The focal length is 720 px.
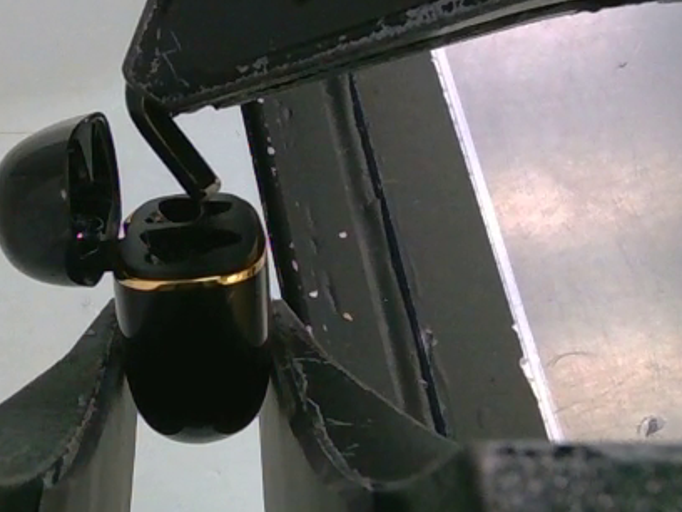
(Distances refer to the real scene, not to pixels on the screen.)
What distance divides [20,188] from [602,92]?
47.4cm

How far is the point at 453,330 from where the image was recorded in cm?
40.6

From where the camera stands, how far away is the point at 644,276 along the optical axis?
1.531 feet

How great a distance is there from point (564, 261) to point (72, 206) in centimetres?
39.4

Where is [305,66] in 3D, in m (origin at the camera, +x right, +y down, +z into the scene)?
(-0.006, -0.029, 0.111)

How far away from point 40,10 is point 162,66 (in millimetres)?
310

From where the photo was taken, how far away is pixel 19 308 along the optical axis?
0.327 meters

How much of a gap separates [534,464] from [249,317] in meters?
0.068

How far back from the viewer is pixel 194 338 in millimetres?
96

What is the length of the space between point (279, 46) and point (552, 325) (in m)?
0.352

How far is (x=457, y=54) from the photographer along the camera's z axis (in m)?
0.469

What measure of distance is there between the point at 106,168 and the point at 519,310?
14.02 inches

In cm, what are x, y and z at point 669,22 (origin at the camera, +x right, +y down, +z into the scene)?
(22.7, -16.5, 54.5)

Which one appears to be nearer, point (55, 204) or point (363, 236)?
point (55, 204)

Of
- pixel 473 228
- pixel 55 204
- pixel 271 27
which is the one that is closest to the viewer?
pixel 55 204

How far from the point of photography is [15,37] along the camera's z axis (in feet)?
1.200

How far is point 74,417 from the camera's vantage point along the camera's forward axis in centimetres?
8.4

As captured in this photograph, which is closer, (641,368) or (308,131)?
(308,131)

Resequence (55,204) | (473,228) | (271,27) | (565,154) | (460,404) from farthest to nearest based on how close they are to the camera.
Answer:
(565,154)
(473,228)
(460,404)
(271,27)
(55,204)

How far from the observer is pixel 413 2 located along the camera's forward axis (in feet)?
0.333

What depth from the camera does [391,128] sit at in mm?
430

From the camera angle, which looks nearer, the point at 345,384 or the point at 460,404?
the point at 345,384

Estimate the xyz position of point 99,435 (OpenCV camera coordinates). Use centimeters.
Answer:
(-2.8, 2.1, 8.1)
